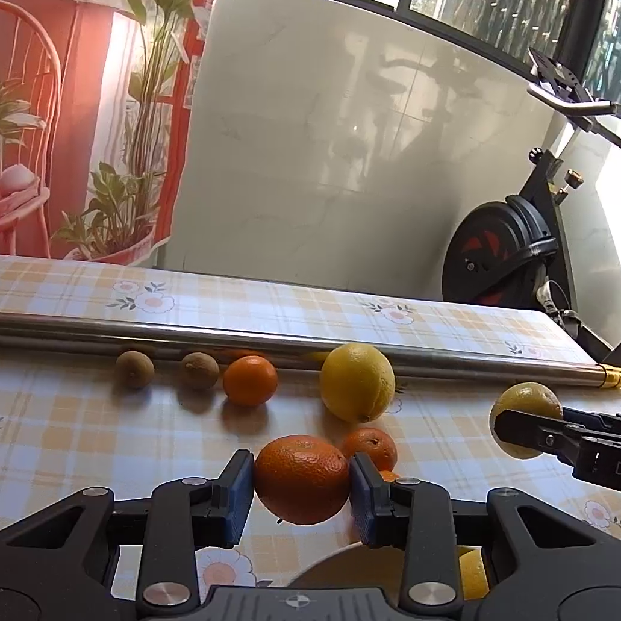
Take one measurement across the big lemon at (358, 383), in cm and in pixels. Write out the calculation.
Actual span ~ 5.5 cm
Endpoints: (319, 383), (396, 383)
Span in pixels = 396 - 319 = 77 px
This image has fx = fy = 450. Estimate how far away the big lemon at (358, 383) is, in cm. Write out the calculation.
Depth = focal length * actual span / span in pixels = 450 * 5.5 / 77 = 32.1 cm
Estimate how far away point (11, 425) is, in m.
0.25
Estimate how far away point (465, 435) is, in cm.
35.8
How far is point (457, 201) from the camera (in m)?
1.51
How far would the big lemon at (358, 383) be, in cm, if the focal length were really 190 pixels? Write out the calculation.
Depth = focal length * actual span / span in pixels = 190 * 5.5 / 77 = 13.6 cm
